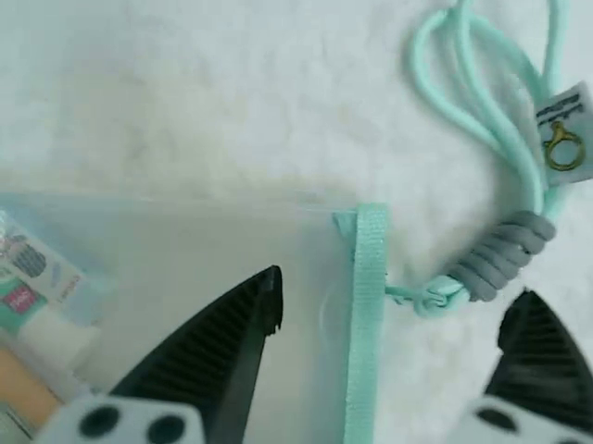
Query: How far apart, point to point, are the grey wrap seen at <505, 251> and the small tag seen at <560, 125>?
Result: Somewhere around 4.5 cm.
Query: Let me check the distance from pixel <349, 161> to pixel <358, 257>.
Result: Roughly 4.1 cm in a straight line.
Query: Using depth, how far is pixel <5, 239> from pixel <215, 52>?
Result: Somewhere around 10.4 cm.
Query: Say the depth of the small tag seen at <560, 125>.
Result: I'd estimate 13.9 cm.
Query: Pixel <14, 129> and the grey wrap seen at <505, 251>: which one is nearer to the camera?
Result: The grey wrap seen at <505, 251> is closer to the camera.
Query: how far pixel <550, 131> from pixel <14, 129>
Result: Approximately 20.6 cm.
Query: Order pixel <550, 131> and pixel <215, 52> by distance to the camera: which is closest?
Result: Pixel <550, 131> is nearer the lens.
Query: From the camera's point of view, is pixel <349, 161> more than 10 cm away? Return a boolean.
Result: true
